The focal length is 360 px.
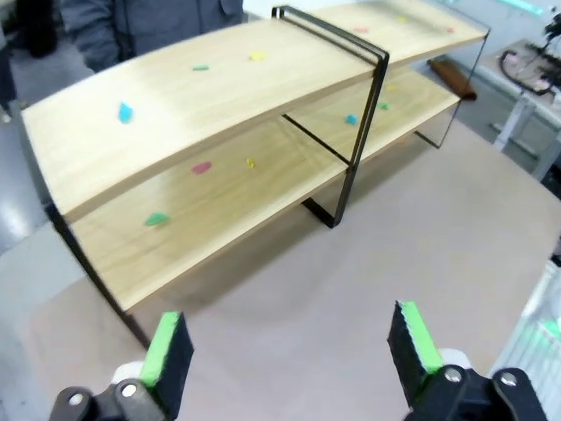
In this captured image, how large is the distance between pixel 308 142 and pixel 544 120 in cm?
292.8

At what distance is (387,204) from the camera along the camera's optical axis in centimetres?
73.9

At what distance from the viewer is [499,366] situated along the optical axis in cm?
64.4

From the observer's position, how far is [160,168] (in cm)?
30.3

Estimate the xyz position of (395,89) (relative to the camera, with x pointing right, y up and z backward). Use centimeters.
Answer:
(25.2, 26.9, -74.4)

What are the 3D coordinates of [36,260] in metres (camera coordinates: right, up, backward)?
(-1.079, -0.209, -1.338)

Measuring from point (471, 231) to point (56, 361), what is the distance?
2.763 ft

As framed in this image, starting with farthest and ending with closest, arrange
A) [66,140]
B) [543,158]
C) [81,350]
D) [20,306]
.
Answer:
[543,158] > [20,306] > [81,350] > [66,140]

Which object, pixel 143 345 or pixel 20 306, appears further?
pixel 20 306

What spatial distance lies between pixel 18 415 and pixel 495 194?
170.8cm

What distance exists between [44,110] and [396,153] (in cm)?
74.8

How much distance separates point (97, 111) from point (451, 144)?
863 mm

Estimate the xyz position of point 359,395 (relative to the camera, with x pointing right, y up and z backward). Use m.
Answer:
(0.120, -0.281, -0.493)

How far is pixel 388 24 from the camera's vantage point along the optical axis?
0.545 m

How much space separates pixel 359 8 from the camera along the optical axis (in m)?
0.588

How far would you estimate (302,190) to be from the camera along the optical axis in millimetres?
530

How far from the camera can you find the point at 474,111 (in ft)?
8.017

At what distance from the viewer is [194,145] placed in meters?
0.314

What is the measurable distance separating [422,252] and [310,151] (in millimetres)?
301

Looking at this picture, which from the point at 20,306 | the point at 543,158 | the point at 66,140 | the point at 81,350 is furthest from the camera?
the point at 543,158

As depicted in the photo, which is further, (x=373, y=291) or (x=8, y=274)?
(x=8, y=274)

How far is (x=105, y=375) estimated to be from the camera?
477 mm

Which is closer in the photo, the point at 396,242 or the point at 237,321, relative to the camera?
the point at 237,321
